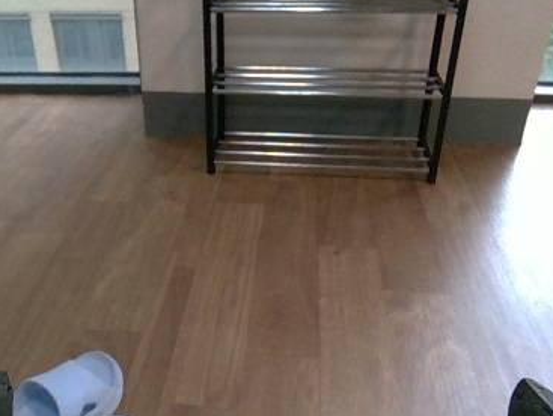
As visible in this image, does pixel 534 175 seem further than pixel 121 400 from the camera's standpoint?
Yes

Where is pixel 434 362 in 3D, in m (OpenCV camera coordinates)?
(0.217, 0.215, 0.840)

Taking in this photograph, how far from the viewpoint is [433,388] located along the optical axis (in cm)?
79.6

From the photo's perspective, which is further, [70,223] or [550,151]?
[550,151]

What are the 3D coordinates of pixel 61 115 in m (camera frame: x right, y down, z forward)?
(-0.610, -0.263, 1.669)

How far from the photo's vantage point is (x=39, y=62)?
5.920ft

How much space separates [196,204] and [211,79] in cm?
28.1

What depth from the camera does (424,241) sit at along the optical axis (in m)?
1.130

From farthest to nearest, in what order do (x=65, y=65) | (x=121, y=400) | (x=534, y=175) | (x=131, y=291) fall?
1. (x=65, y=65)
2. (x=534, y=175)
3. (x=131, y=291)
4. (x=121, y=400)

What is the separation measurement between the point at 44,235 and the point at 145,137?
0.511 meters

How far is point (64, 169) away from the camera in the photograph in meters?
1.359

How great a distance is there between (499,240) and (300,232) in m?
0.363

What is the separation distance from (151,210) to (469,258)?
0.607 meters

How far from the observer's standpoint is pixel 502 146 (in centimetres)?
155.1

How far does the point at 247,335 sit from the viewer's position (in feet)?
2.861

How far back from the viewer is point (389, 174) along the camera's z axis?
1.390 meters

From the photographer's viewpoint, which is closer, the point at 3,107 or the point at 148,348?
the point at 148,348

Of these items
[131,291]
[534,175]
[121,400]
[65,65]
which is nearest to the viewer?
[121,400]

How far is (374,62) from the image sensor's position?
1.427 meters

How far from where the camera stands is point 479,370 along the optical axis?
2.725ft

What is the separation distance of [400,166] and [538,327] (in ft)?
1.915

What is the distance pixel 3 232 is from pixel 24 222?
50 mm

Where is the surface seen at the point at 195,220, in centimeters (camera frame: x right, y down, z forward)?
(-16.0, 2.6, 116.6)
